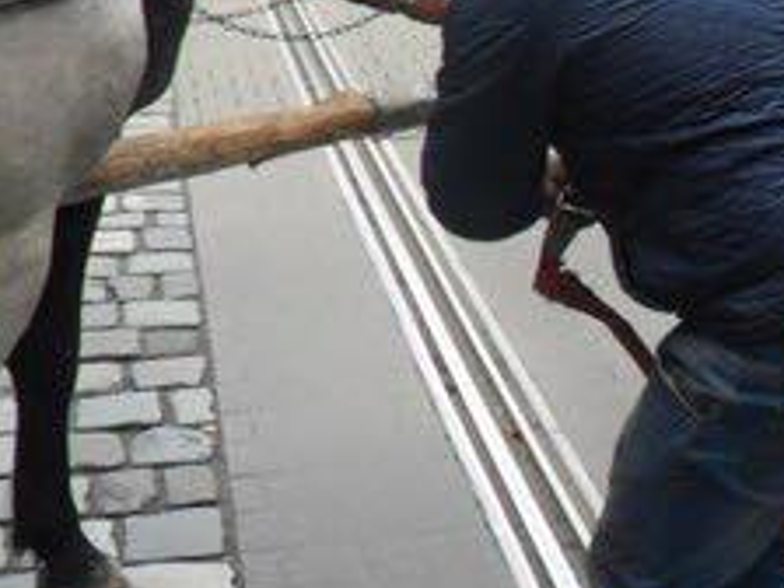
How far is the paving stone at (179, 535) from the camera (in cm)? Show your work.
Endpoints: (121, 539), (225, 531)
Physical size ≈ 25.8 cm
Size in pixels = √((225 - 121)² + (539 - 531)²) = 104 px
Focal length ≈ 1670 px
Depth = focal length · physical size / size in pixels = 1670 · 25.8 / 104 = 414.3 cm
